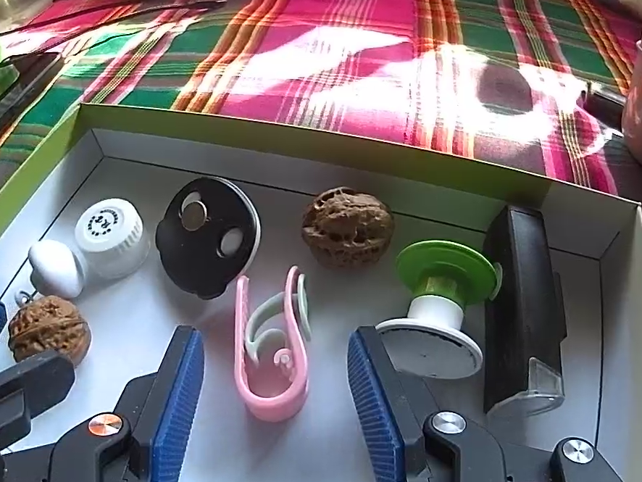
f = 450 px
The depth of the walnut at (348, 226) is 140 mm.
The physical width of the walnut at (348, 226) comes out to 30 mm.
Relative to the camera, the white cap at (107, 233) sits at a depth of 159 mm.
